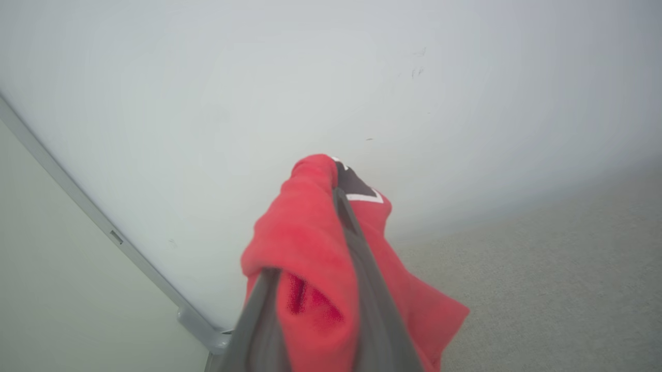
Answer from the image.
Input: Report the depth value at point (335, 45). Roughly is fine.
Output: roughly 409 mm
Input: Report the depth value at the metal strip @ (103, 227). Roughly is fine.
Output: roughly 498 mm
Input: Report the depth value at point (546, 306). Roughly is fine.
Output: roughly 285 mm
Input: Report the depth value at point (156, 217). Roughly is fine.
Output: roughly 585 mm
Input: Report the depth value at point (312, 88). Roughly is fine.
Output: roughly 441 mm
Input: Report the depth value at point (215, 221). Roughly is fine.
Output: roughly 581 mm
Input: Point (215, 221) to point (385, 28), how far? Roughly is fine.
Output: roughly 521 mm
